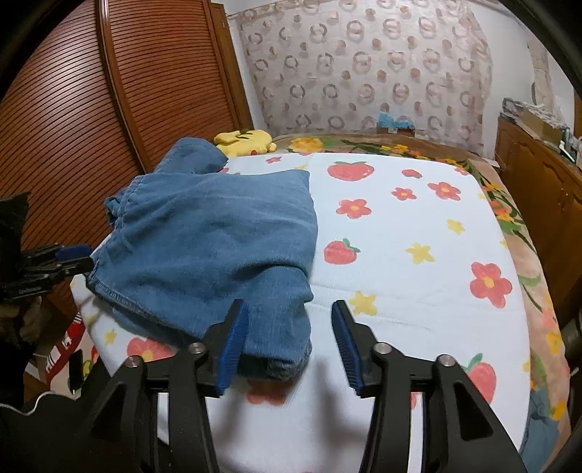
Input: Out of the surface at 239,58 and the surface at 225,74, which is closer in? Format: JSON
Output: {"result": "surface at 225,74"}
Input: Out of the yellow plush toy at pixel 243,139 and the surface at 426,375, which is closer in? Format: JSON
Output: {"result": "surface at 426,375"}
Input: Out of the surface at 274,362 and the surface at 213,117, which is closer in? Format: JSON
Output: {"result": "surface at 274,362"}
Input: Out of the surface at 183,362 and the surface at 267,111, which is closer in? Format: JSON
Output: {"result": "surface at 183,362"}
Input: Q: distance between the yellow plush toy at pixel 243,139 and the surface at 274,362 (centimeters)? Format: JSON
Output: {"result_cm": 129.3}
